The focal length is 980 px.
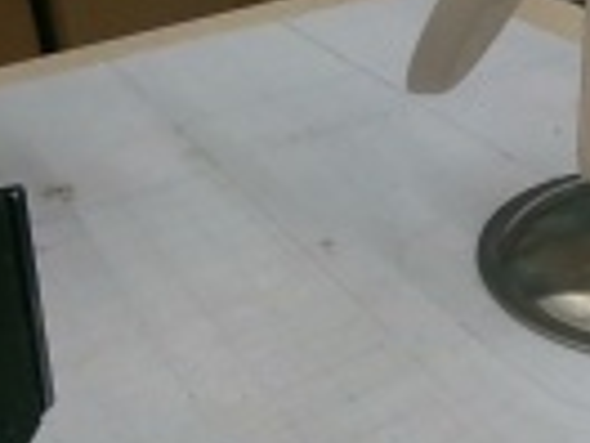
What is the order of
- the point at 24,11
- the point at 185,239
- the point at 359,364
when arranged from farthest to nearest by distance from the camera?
1. the point at 24,11
2. the point at 185,239
3. the point at 359,364

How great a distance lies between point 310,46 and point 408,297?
31.0cm

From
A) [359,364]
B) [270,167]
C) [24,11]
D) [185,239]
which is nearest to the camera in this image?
[359,364]

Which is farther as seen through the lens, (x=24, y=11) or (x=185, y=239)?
(x=24, y=11)

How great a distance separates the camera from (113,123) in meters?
0.592

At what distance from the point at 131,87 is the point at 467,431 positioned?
0.382 metres

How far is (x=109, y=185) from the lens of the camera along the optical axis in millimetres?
518

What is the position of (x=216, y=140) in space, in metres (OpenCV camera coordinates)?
(-0.042, -0.045, 0.550)

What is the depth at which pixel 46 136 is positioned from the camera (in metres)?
0.585

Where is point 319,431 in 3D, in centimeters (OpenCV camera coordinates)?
(0.9, 7.2, 33.7)

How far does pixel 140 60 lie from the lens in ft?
2.223

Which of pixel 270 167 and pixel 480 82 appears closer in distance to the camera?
pixel 270 167

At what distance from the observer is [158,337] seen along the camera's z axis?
396mm

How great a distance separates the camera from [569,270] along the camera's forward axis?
39.1cm

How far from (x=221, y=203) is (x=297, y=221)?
45 mm

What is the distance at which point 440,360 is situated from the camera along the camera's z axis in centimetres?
36.1

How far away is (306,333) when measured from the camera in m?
0.387

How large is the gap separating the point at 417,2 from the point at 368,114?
20.0cm

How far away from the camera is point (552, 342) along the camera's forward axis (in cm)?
36.1

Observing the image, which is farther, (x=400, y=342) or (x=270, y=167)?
(x=270, y=167)

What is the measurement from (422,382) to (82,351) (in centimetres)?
13.6

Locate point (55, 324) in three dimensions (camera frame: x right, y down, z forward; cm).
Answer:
(-9.6, 4.2, 41.3)

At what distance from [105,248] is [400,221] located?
0.137 m
